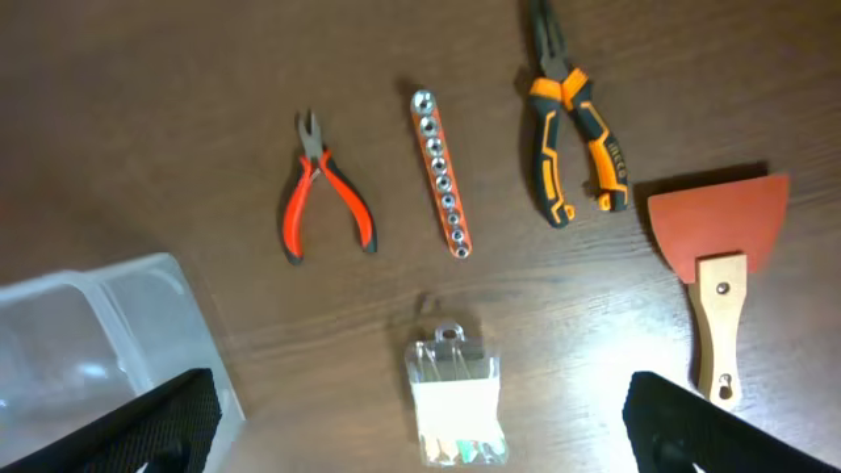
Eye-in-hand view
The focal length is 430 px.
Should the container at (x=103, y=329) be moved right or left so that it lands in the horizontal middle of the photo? right
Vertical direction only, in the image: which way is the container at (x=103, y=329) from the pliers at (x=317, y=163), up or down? down
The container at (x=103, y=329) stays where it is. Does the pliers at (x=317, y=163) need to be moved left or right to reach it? left
